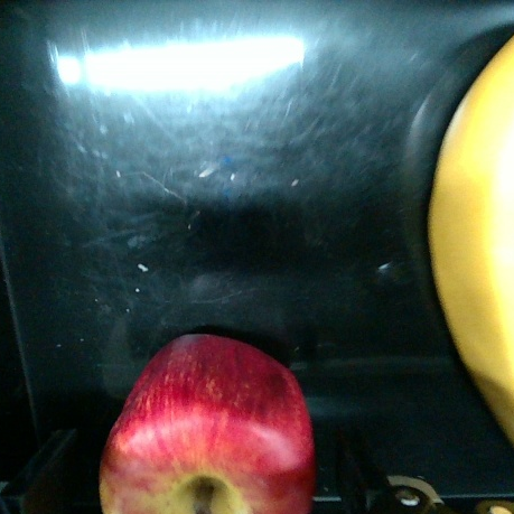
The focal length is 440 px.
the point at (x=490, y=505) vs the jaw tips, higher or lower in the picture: lower
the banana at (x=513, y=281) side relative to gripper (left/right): right
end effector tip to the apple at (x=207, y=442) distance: 1.9 inches
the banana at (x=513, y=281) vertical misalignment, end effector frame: 2.5 inches up
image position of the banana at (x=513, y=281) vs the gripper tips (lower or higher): higher
